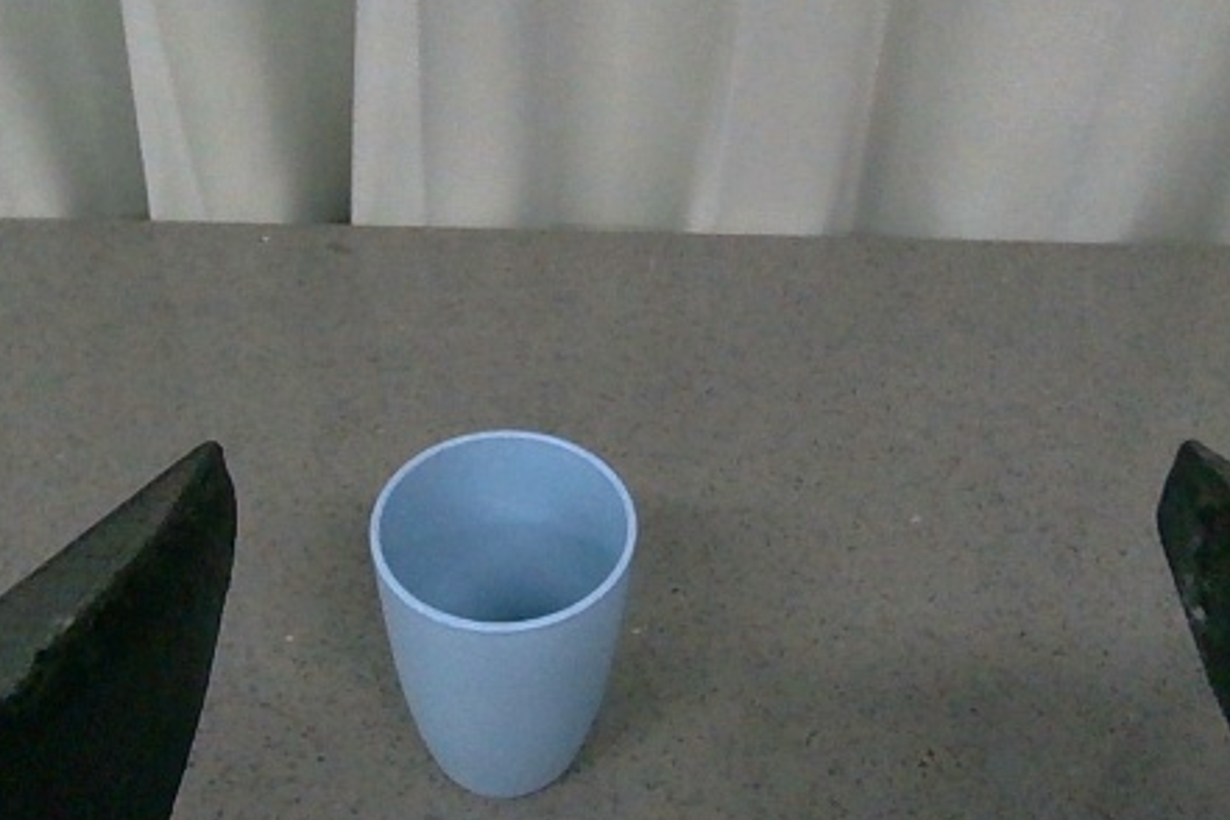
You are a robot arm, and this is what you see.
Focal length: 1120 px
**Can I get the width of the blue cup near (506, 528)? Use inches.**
roughly 2.6 inches

